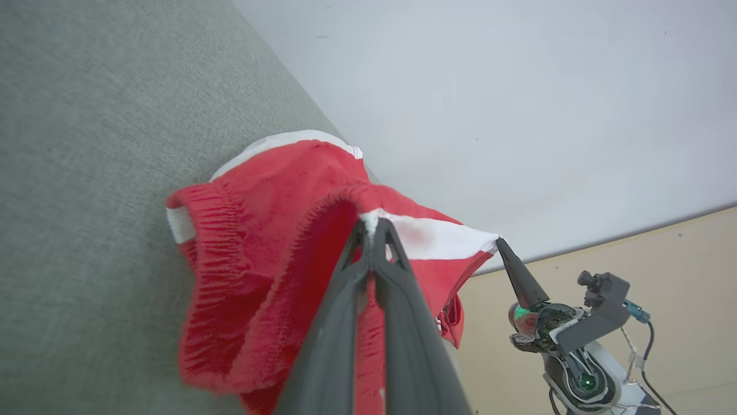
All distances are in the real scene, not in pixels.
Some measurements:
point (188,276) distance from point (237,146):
0.100 m
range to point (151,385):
0.108 m
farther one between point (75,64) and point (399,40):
Point (399,40)
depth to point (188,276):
0.135 m
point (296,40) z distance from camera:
0.453 m
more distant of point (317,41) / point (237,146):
Point (317,41)
